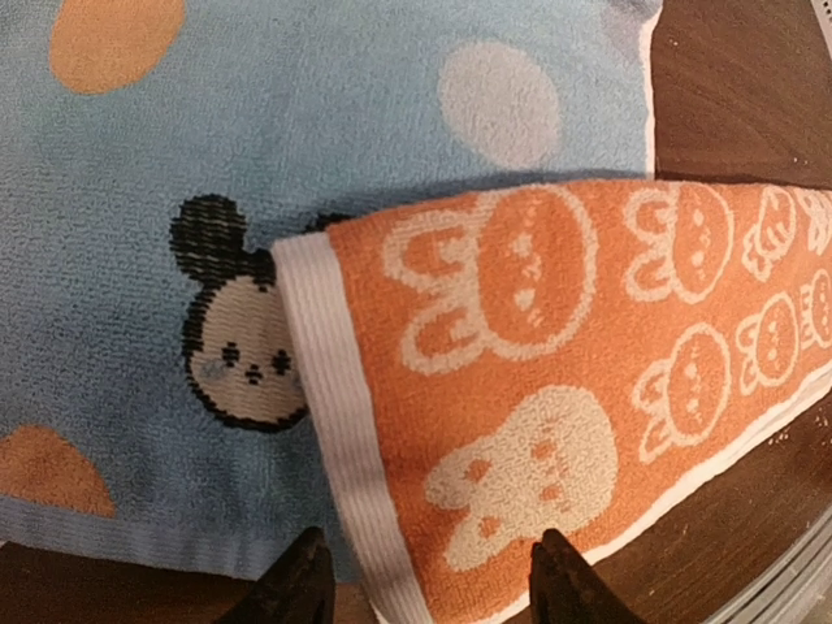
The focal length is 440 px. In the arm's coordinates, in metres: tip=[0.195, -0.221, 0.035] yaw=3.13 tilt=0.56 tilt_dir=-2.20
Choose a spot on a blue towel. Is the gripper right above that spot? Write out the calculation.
Blue towel: pixel (180, 135)
Where the gripper would land: (417, 534)
Offset right in the picture ≈ -0.063 m
Offset up in the picture ≈ 0.101 m
Picture right, in the arm's axes = (cos(yaw), sin(yaw)) = (cos(3.13), sin(3.13)) = (-1.000, 0.012)
Picture up, in the arm's axes = (-sin(yaw), cos(yaw)) = (-0.012, -1.000)
Move = offset right × picture right + offset up × picture up = -0.063 × (-1.000, 0.012) + 0.101 × (-0.012, -1.000) = (0.062, -0.102) m
Target = tip + move = (0.195, -0.221) + (0.062, -0.102) = (0.257, -0.323) m
Length of the move = √(0.062² + (-0.102)²) = 0.119 m
Lined up (within 0.02 m)? 0.119 ≥ 0.02, so no
